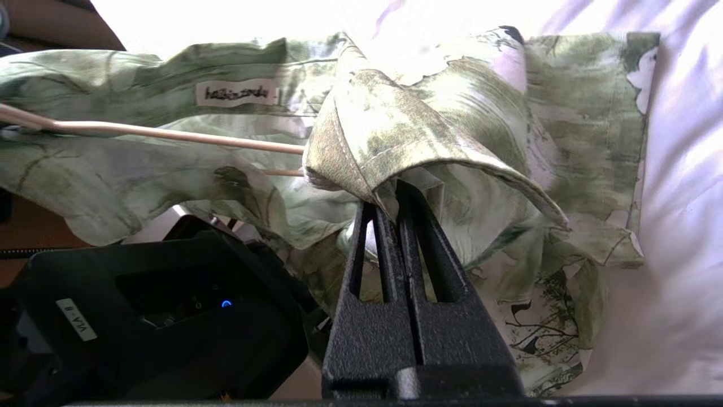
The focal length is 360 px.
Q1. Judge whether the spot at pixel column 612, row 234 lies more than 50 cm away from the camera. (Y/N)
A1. N

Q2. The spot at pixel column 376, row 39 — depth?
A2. about 35.1 cm

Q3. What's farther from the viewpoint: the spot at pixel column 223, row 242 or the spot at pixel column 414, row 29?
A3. the spot at pixel column 223, row 242

